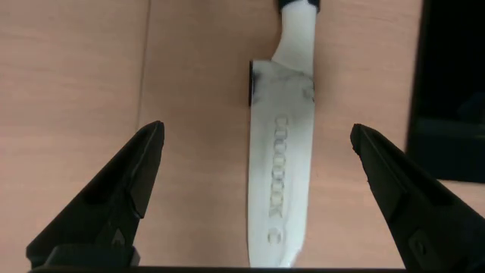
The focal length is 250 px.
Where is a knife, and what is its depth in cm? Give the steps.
Pixel: (282, 89)
Endpoints: (250, 131), (312, 134)
Span in pixels = √((312 - 250)² + (134 - 131)²) = 62 px
Real span ≈ 4.7 cm
Depth = focal length × real span / span in pixels = 250 × 4.7 / 62 = 19.0 cm
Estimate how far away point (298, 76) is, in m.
0.18
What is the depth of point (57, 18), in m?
0.18
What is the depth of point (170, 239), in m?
0.19
